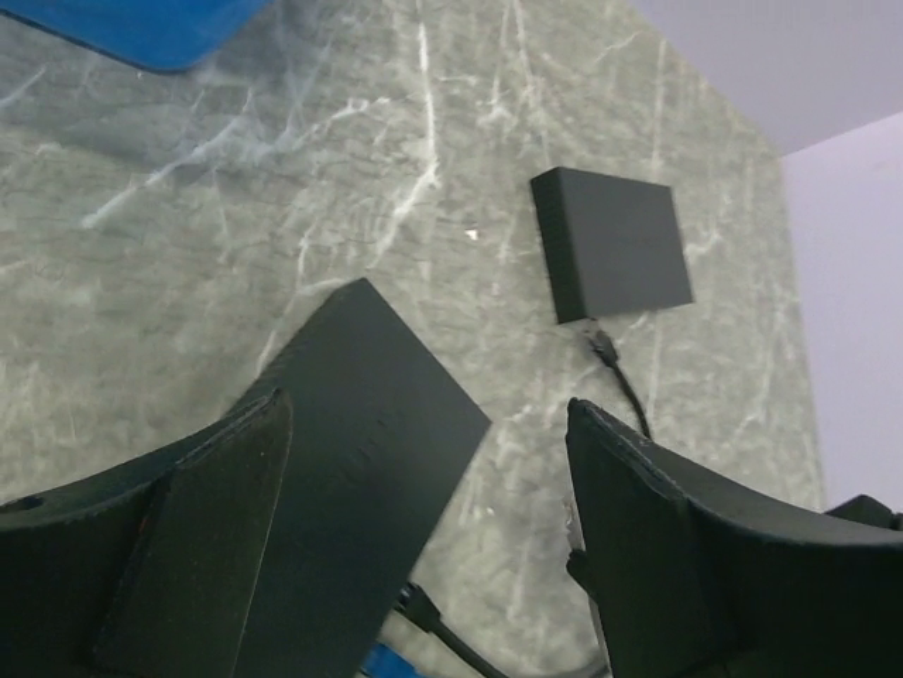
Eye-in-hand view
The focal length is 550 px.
Input: Could you estimate how far the dark box @ (613, 246) is from the fingertips of the gripper?
Output: About 27.5 cm
